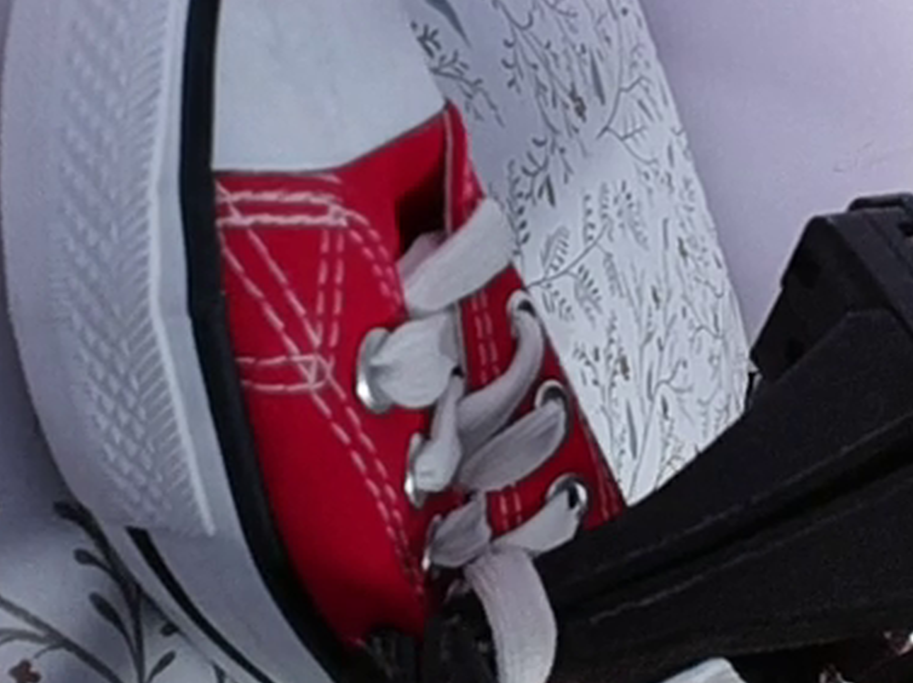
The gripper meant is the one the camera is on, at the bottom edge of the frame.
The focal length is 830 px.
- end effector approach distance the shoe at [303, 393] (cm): 0.7
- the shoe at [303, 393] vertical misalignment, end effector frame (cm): up: 3.6
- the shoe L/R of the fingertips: left
